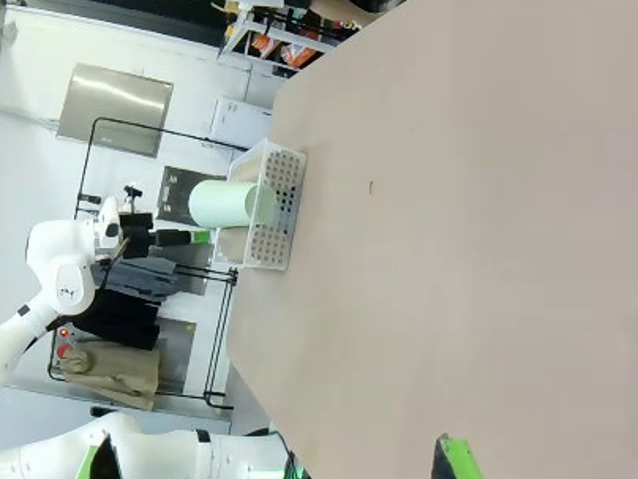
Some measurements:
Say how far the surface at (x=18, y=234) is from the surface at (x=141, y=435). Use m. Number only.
3.37

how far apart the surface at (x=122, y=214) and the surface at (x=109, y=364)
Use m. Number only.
3.24

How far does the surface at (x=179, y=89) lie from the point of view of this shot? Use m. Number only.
4.07

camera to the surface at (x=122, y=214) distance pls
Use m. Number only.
0.99

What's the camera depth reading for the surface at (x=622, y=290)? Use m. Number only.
0.31

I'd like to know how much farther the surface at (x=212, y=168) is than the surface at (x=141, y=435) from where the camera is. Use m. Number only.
3.21

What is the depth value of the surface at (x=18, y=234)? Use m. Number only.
3.75

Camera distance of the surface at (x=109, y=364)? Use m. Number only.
3.88

